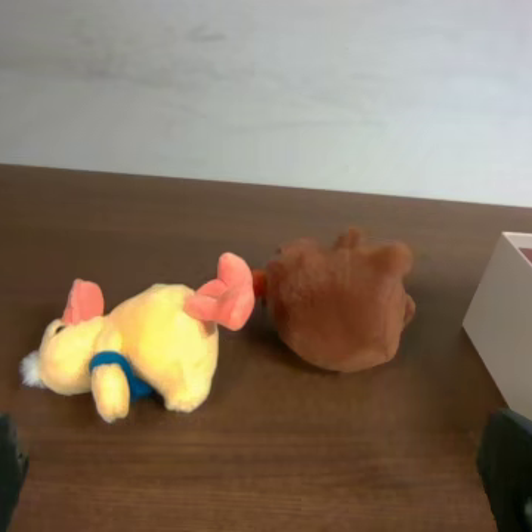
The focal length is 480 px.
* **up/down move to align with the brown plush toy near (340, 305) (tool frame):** 9 cm down
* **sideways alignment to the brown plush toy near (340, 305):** 6 cm to the right
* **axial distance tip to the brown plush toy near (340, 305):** 21 cm
